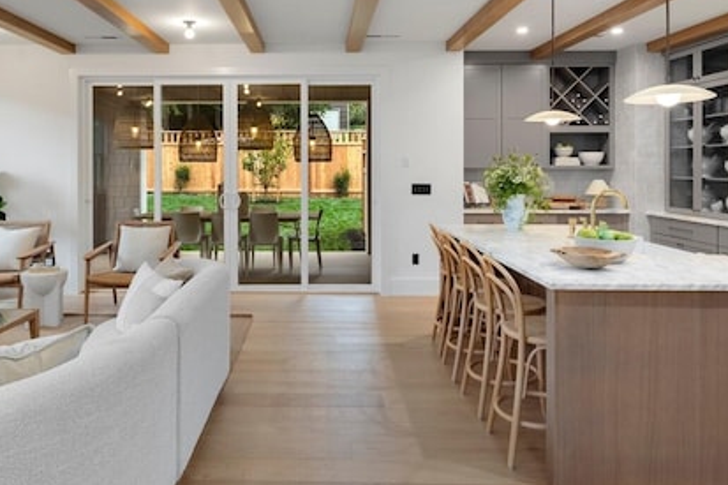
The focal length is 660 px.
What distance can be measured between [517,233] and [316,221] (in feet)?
9.22

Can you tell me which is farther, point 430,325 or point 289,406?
point 430,325

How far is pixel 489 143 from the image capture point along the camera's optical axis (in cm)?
705

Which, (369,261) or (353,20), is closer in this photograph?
(353,20)

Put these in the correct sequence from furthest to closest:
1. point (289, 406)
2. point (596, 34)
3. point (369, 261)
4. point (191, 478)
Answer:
point (369, 261) → point (596, 34) → point (289, 406) → point (191, 478)

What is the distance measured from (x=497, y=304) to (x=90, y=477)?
2018mm

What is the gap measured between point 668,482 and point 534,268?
3.10 ft

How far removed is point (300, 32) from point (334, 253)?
2.30 m

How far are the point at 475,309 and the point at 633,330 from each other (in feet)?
3.67

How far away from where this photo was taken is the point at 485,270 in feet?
10.6

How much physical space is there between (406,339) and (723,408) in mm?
2562

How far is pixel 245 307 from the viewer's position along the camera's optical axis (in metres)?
6.10

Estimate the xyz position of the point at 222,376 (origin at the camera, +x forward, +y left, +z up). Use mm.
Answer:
(3426, 737, -696)

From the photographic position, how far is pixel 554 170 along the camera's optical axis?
7269 mm

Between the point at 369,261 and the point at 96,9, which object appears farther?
the point at 369,261

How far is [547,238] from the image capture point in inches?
169

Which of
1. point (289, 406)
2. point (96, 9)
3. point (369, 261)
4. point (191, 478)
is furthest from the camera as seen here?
point (369, 261)

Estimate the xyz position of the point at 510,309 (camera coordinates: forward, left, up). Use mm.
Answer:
(3280, -699, -321)

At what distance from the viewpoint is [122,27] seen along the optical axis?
209 inches

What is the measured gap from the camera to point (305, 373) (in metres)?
4.07

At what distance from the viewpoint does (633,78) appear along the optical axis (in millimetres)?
6729

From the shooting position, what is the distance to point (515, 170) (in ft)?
15.4

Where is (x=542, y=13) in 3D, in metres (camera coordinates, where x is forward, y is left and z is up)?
(5.46, -1.44, 1.87)
